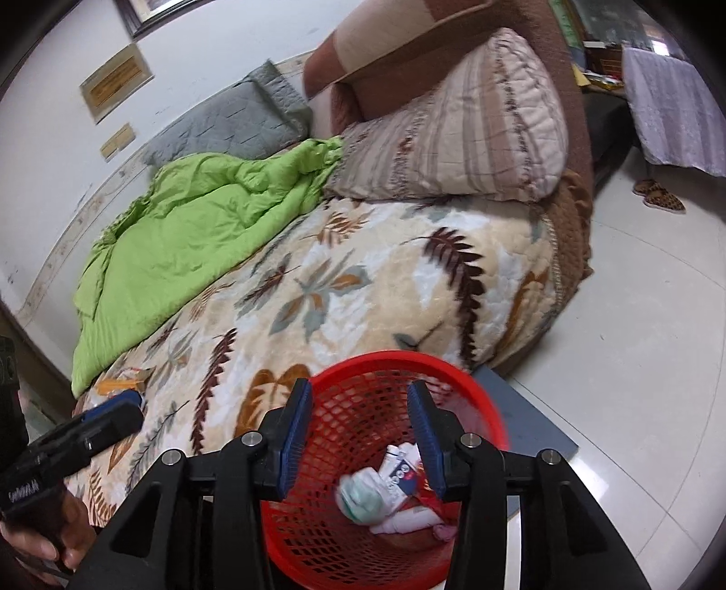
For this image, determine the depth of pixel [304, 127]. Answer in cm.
Roughly 88.9 centimetres
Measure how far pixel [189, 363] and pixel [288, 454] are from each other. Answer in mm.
Roughly 446 millimetres
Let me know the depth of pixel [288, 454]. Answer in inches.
Roughly 2.9 inches
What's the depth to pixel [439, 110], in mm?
Roughly 386 millimetres
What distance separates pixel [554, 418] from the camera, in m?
Roughly 0.481 metres
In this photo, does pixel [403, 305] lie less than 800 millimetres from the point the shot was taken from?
Yes
